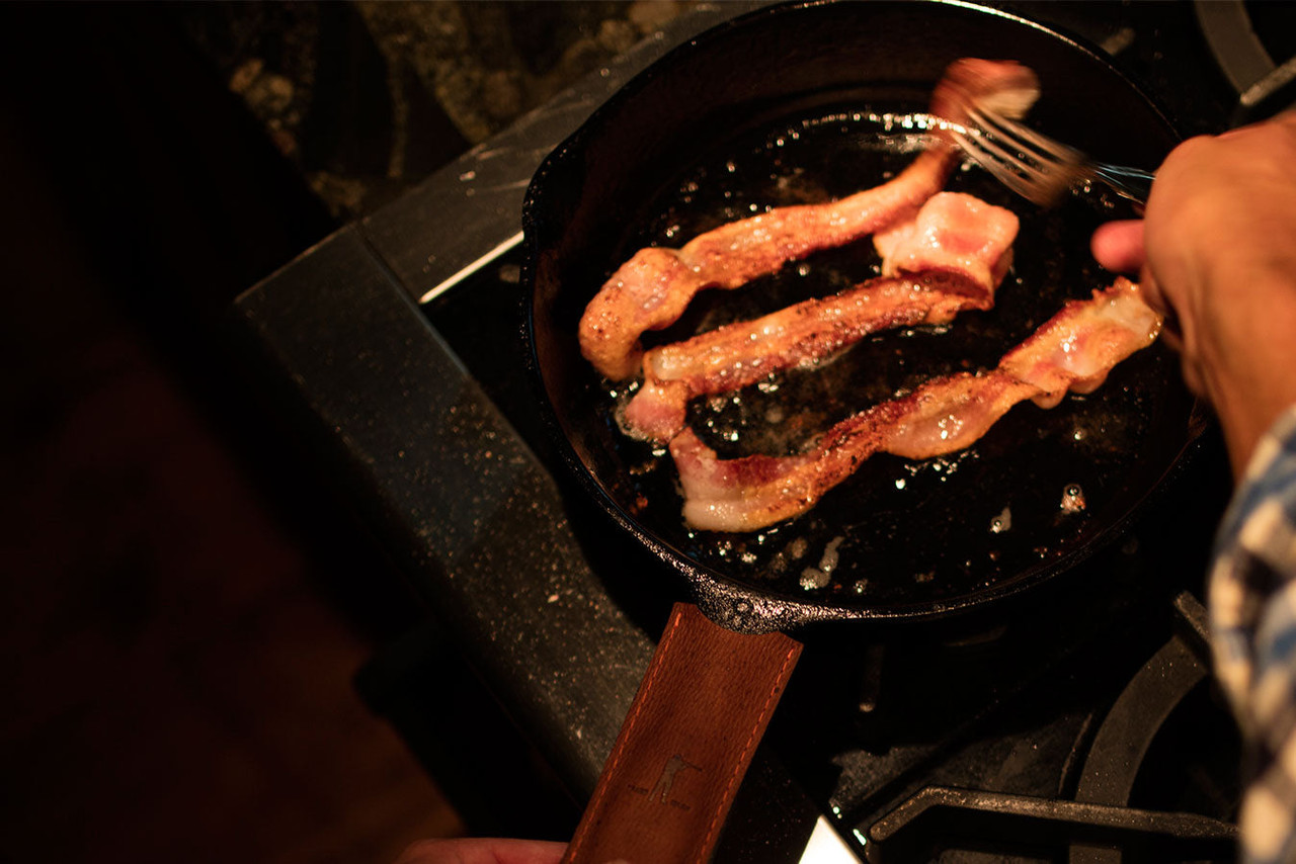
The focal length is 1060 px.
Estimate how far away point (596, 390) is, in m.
0.421
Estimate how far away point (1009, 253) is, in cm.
42.6
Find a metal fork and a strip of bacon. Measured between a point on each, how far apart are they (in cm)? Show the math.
Metal fork: at (1041, 162), depth ≈ 42.7 cm
Strip of bacon: at (919, 415), depth ≈ 39.7 cm
Gap in the image plane ≈ 11.7 cm
Depth gap = 42.7 − 39.7 = 3.0 cm
Straight-line distance = √(gap in the image plane² + depth gap²) = √(11.7² + 3.0²) = 12.1 cm
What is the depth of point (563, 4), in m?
0.568
